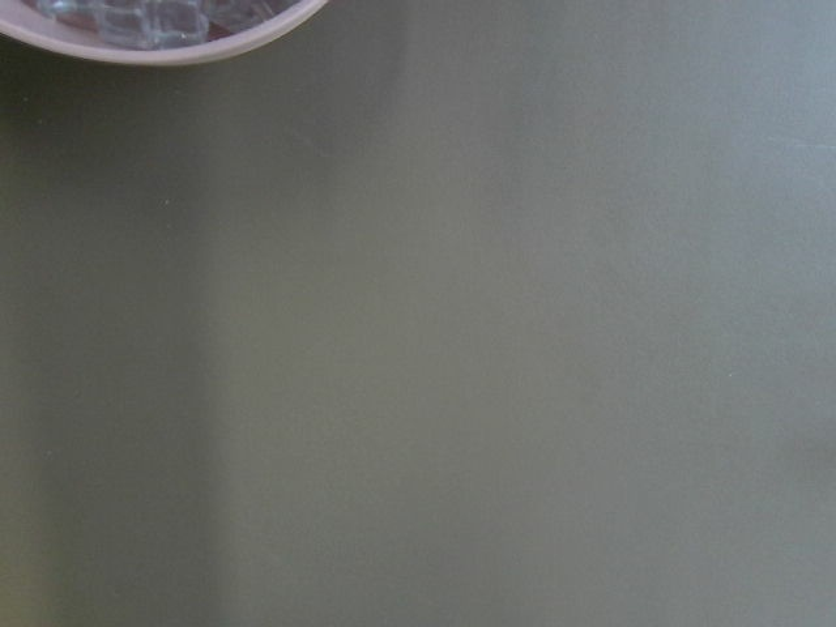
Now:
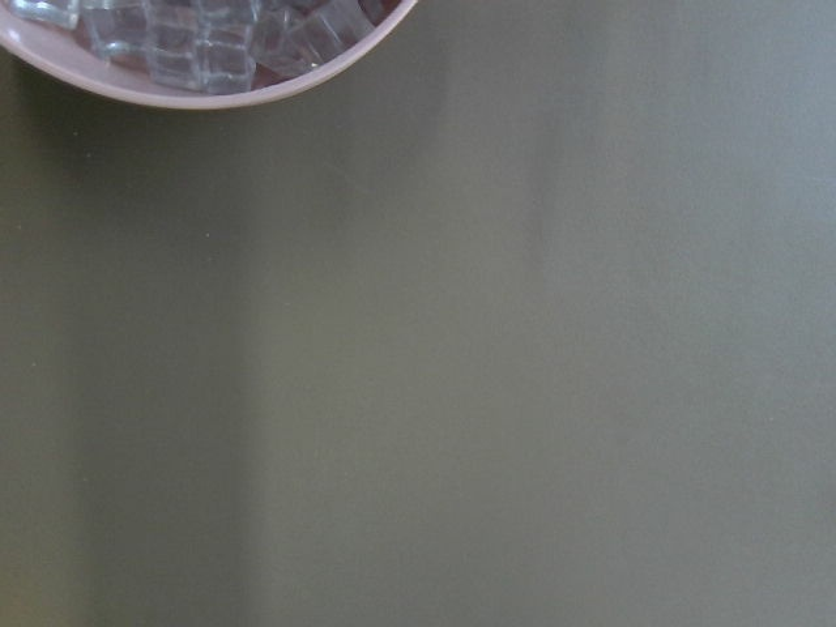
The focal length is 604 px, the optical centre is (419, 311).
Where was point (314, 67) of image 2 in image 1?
[266, 21]
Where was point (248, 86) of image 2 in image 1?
[201, 44]
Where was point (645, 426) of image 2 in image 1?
[609, 385]
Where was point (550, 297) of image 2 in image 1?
[513, 259]
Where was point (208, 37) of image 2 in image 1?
out of view
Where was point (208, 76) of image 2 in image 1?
[159, 35]
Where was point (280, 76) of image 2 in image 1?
[233, 33]
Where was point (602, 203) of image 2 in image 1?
[563, 164]
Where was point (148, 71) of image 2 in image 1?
[96, 29]
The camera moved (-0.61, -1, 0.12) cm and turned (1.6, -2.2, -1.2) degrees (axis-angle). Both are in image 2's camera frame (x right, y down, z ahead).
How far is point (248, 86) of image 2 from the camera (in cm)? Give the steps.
Same point in image 1: (201, 44)
Lens distortion: small
Corrected for the turn = (201, 44) rotated by (-1.6, 2.2, 1.2) degrees = (235, 63)
Parallax in y = 63 - 86 = -23 px
Pixels from centre = 63 - 311 = -248 px
Depth = (focal length * move down - pixels from centre * move ahead) / parallax = (604 * (-1) - (-248) * 0.12) / (-23) = (-604 - (-29.76)) / (-23) = -574.24 / (-23) = 25.0 cm
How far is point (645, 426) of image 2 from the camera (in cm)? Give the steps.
Same point in image 1: (609, 385)
Lens distortion: small
Corrected for the turn = (609, 385) rotated by (-1.6, 2.2, 1.2) degrees = (634, 408)
Parallax in y = 408 - 426 = -18 px
Pixels from centre = 408 - 311 = 97 px
Depth = (focal length * move down - pixels from centre * move ahead) / parallax = (604 * (-1) - 97 * 0.12) / (-18) = (-604 - 11.64) / (-18) = -615.64 / (-18) = 34.2 cm
